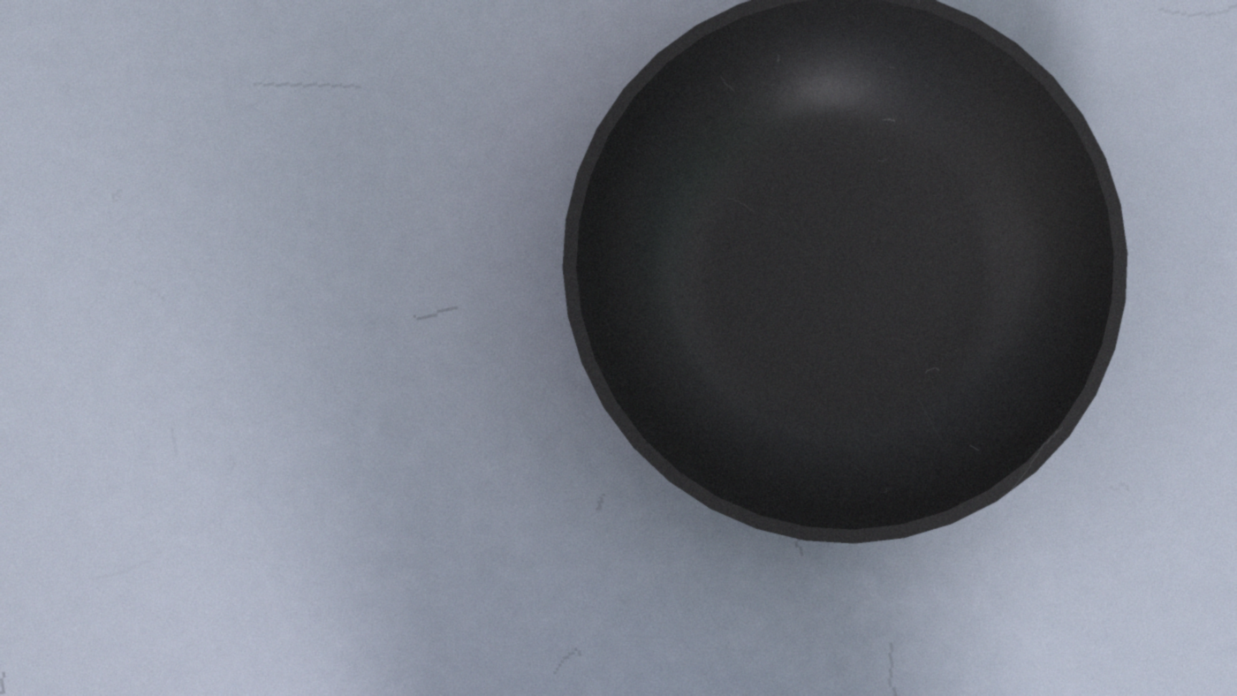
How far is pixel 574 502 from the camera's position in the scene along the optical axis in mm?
528

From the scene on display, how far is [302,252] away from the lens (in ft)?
1.75

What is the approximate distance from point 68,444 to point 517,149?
0.12 metres

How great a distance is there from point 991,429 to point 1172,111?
0.288ft

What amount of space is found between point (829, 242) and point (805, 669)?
9.6 centimetres

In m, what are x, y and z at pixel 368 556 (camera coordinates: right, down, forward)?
(-0.056, 0.047, 0.527)

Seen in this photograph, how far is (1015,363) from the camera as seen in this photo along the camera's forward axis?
20.44 inches

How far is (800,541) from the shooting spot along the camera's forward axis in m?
0.53

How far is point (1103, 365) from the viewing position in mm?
502

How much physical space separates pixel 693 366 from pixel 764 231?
3.5 centimetres

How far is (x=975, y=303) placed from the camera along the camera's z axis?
52.8 cm

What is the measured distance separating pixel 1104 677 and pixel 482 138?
0.19m

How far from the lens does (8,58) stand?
1.773ft

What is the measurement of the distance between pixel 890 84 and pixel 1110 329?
7.5 cm

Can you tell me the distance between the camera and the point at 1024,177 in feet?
1.71

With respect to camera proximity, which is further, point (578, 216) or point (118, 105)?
point (118, 105)

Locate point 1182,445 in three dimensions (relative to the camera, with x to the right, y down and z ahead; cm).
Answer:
(12.7, 2.2, 52.8)

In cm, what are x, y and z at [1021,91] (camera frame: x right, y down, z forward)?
(8.9, -5.6, 51.3)

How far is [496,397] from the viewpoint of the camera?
53.1 cm
